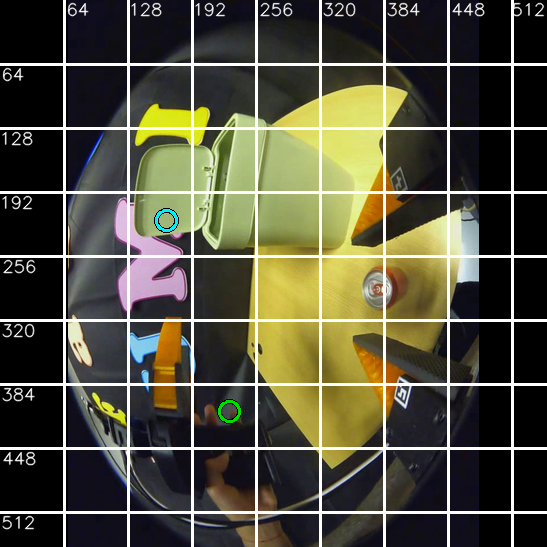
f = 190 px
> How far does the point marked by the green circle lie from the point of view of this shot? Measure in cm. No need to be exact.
73 cm
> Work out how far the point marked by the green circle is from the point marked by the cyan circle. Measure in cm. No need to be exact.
93 cm
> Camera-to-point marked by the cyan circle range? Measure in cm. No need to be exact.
31 cm
